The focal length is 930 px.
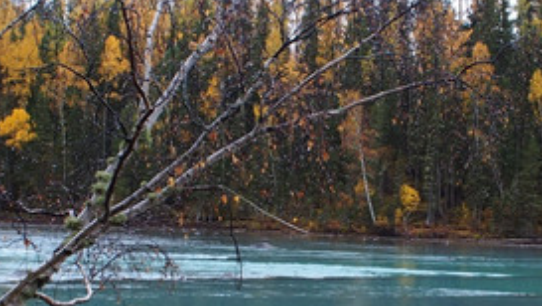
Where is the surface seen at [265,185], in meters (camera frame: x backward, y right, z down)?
(-5.75, -0.03, 0.20)

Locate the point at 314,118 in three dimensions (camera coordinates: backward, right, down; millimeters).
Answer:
(-5341, 253, -199)

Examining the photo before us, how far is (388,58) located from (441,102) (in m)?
0.43

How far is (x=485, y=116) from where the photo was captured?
208 inches

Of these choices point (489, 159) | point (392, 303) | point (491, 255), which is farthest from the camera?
point (491, 255)

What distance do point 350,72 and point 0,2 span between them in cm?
215

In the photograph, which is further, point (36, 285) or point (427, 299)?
point (427, 299)

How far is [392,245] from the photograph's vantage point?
2847 inches

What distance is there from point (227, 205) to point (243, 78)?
118cm

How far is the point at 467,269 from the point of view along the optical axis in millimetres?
49841

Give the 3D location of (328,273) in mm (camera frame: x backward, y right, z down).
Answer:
(-43081, 2697, 5620)

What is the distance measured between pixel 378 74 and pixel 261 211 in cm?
120

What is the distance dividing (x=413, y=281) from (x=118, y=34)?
36900mm

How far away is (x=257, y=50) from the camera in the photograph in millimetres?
5513

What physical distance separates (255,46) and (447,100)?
118 cm

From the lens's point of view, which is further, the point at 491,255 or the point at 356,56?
the point at 491,255

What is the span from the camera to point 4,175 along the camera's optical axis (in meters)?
5.88

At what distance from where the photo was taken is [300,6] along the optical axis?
5.50 metres

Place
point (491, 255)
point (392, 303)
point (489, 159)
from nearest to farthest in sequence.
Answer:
point (489, 159) → point (392, 303) → point (491, 255)

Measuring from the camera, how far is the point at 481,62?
5.25 m

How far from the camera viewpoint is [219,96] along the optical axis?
5.71m

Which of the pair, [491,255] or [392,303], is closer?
[392,303]

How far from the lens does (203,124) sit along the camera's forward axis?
5.65m
